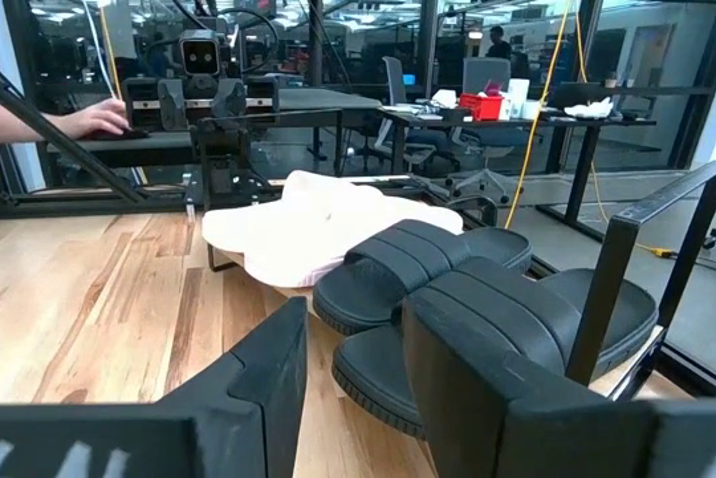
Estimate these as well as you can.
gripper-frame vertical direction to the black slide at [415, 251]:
down
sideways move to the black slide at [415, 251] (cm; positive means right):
+6.6
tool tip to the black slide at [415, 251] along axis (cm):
22.7
